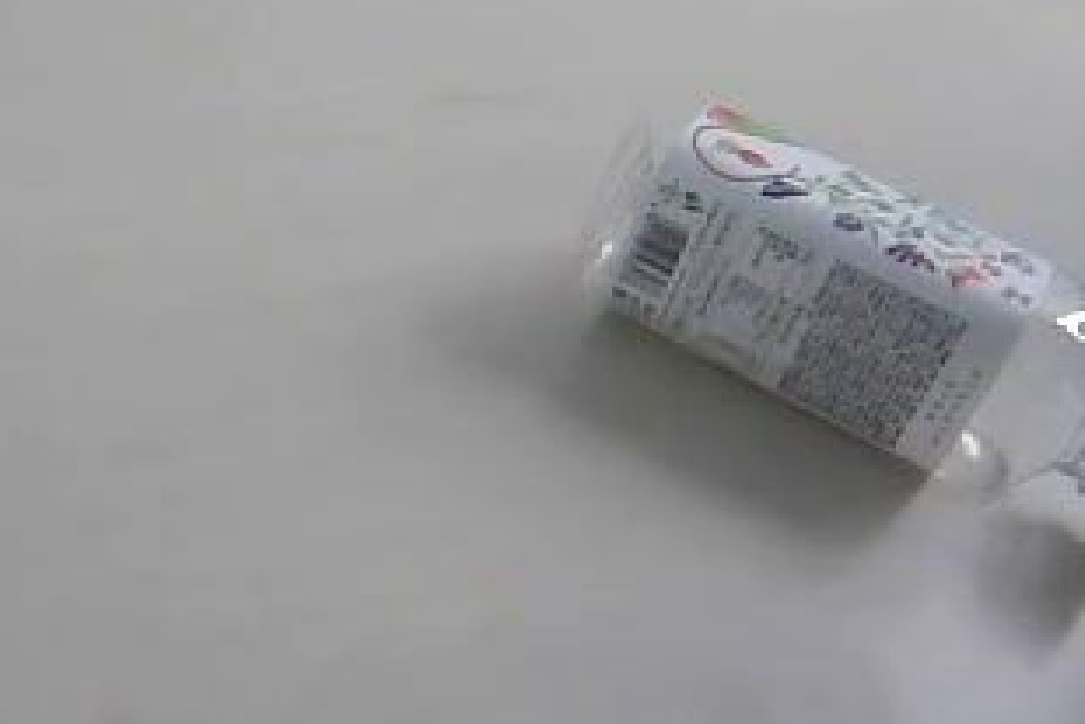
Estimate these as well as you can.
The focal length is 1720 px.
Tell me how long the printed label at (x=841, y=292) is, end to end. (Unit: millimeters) Approximately 107 millimeters
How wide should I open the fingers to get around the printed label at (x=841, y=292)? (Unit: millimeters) Approximately 65 millimeters
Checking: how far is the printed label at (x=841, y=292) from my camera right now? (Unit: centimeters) Approximately 48 centimeters
